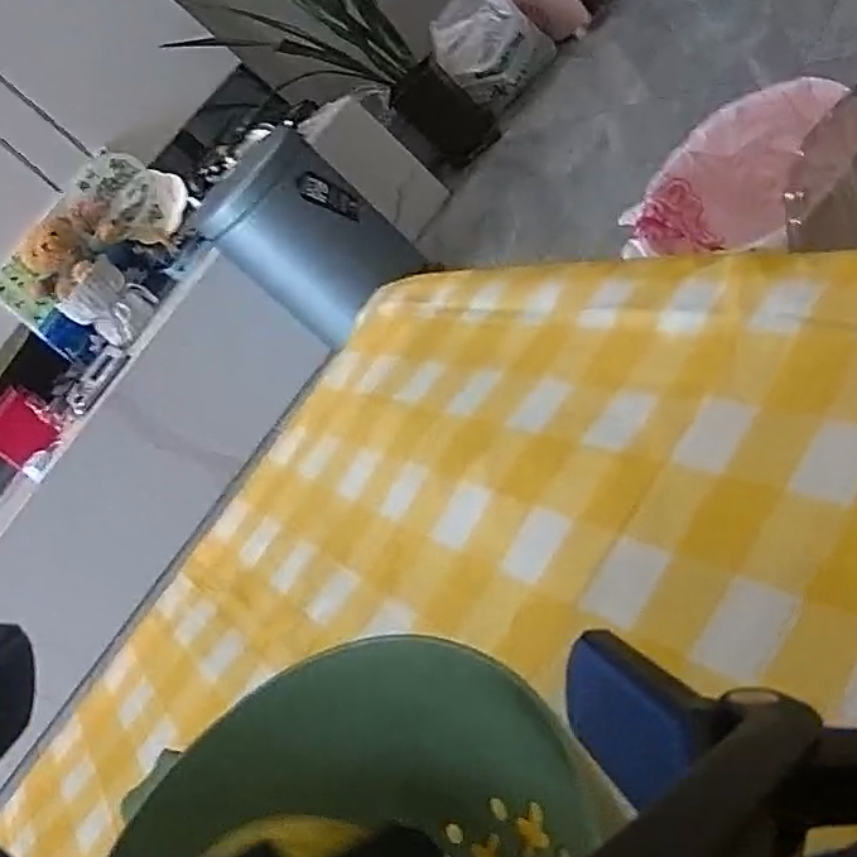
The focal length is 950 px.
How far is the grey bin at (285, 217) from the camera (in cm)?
162.4
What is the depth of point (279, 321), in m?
1.76
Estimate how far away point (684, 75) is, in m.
1.43
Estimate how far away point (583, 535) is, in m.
0.33
